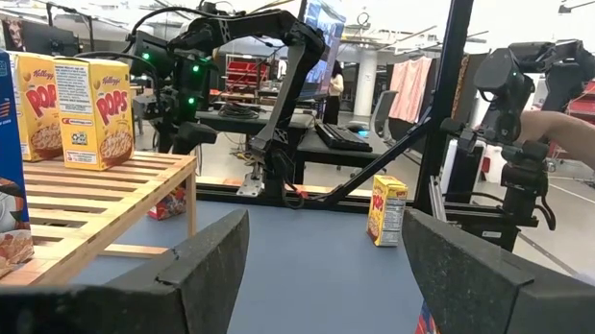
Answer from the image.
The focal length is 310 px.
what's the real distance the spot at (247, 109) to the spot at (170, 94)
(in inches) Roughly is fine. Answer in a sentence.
A straight line from the spot at (247, 109) to the spot at (170, 94) would be 26 in long.
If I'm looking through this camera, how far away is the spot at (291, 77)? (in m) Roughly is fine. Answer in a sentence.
Seen from the camera, the spot at (291, 77) lies at a depth of 0.69 m.
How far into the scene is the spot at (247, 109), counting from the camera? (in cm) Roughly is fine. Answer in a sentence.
From the viewpoint of this photo, the spot at (247, 109) is 122 cm away.
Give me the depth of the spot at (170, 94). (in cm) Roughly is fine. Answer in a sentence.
Relative to the camera, the spot at (170, 94) sits at a depth of 56 cm.
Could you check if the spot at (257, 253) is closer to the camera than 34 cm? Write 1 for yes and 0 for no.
0
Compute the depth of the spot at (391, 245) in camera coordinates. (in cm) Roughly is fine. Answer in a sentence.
The camera is separated from the spot at (391, 245) by 59 cm.
